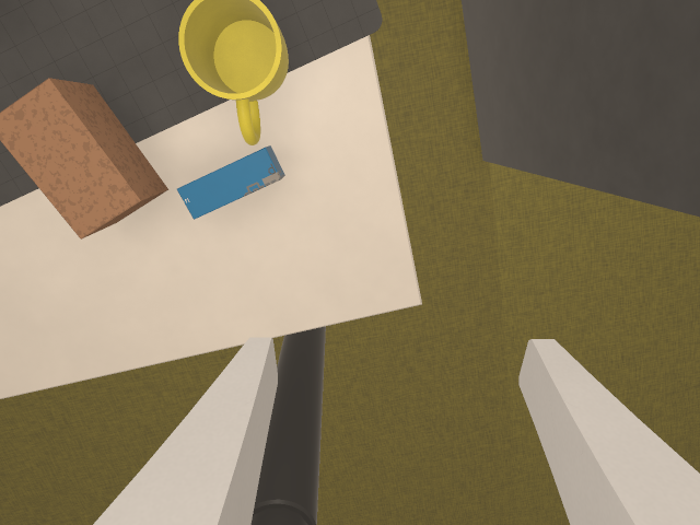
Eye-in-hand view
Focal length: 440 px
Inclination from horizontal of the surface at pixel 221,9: 89 degrees
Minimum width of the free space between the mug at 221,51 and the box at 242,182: 0.006 m
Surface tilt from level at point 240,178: 0 degrees
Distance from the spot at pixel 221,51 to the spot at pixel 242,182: 0.111 m
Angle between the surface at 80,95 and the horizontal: 90 degrees
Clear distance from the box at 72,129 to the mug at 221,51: 0.091 m
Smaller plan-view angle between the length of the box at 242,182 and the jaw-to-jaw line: 24 degrees
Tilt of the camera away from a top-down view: 18 degrees
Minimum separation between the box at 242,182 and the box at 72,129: 0.018 m
